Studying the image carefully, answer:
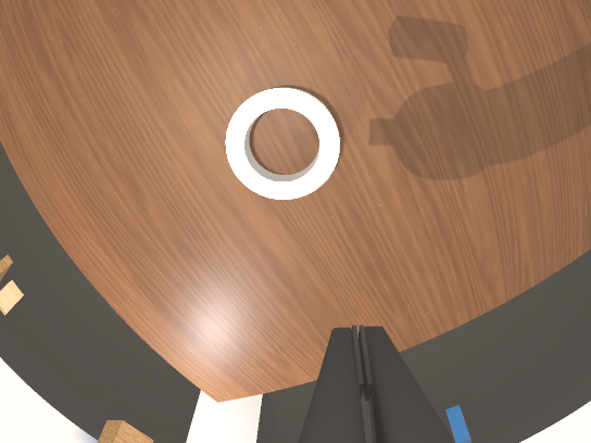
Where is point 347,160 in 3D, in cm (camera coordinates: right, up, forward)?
(5.5, 6.6, 32.2)

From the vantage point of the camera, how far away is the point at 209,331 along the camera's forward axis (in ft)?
1.500

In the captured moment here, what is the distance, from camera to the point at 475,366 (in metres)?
1.546

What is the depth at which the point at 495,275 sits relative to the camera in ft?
1.244

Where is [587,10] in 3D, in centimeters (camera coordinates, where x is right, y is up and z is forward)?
(37.5, 27.8, 19.3)

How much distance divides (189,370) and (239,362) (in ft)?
0.388

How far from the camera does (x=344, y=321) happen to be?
42.8 centimetres

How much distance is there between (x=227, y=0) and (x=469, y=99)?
281 millimetres

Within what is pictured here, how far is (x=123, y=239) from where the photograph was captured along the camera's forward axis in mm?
390

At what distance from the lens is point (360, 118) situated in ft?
0.986

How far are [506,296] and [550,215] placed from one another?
15.0 cm

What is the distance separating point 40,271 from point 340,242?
199.1 centimetres

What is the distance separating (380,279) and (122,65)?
16.60 inches

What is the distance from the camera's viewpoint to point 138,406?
80.24 inches

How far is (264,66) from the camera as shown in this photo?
283mm

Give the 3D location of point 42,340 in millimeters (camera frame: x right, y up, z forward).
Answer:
(-2122, -990, 1804)

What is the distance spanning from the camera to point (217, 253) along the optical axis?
0.387 m

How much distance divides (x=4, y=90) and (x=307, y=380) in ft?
2.344
